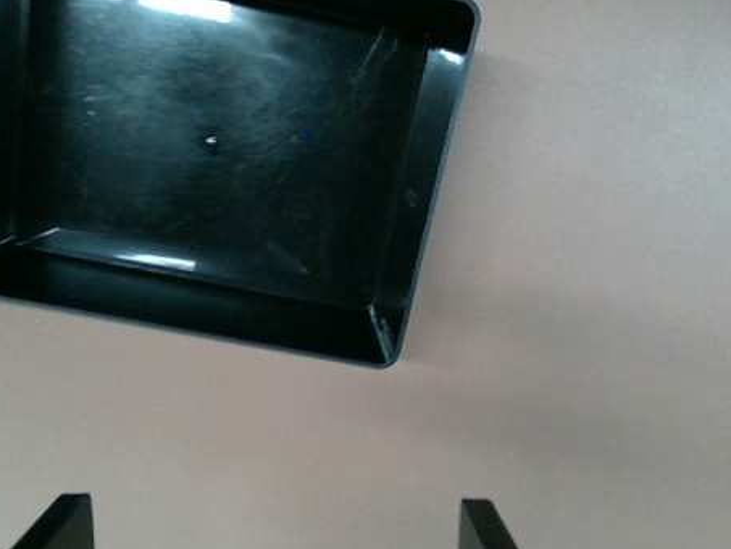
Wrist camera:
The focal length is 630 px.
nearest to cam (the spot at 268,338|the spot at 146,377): the spot at 268,338
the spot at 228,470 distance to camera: 55 centimetres
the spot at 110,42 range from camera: 46 centimetres
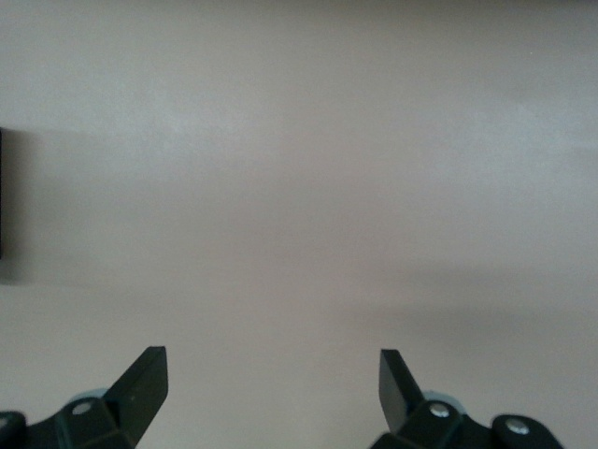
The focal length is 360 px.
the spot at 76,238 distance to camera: 59 centimetres
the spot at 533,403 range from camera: 60 centimetres
